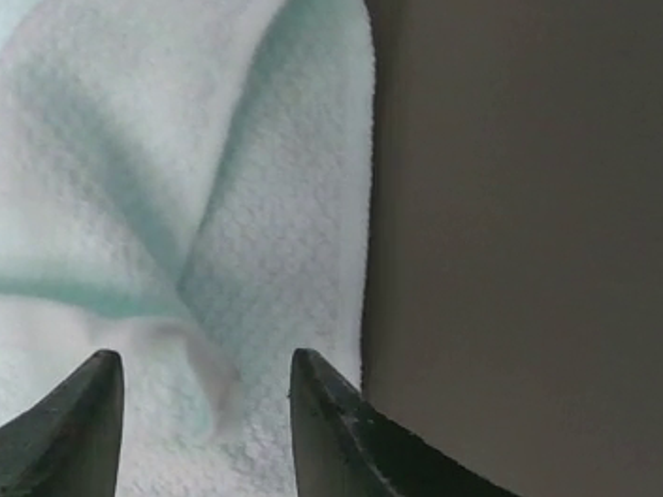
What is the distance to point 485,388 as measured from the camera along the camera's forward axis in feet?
0.616

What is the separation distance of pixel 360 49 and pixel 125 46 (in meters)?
0.056

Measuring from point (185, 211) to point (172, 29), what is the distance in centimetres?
4.4

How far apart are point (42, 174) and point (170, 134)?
3.3 cm

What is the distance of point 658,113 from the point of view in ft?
0.583

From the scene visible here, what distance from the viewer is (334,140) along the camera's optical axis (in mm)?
185

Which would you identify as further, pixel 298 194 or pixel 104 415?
pixel 298 194

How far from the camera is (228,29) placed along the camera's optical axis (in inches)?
6.48

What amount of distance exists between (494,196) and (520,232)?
1.1 centimetres

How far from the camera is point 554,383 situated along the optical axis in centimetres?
18.6

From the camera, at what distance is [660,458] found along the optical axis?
0.184 m

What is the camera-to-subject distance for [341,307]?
7.43 inches

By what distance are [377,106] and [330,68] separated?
0.015m

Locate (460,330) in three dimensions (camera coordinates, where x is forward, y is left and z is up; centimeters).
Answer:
(18.7, -3.1, -2.0)

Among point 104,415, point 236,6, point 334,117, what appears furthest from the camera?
point 334,117

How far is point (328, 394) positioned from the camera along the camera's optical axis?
117 millimetres

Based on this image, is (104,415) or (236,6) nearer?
(104,415)

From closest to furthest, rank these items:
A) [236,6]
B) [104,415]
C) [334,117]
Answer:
1. [104,415]
2. [236,6]
3. [334,117]

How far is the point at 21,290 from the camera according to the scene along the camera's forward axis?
0.184 m

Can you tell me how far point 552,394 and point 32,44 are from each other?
0.151 metres

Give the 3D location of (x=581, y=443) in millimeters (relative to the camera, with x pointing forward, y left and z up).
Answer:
(186, -59, -47)

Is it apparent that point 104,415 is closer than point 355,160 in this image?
Yes

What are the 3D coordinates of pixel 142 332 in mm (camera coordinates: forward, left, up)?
(165, 44, -19)
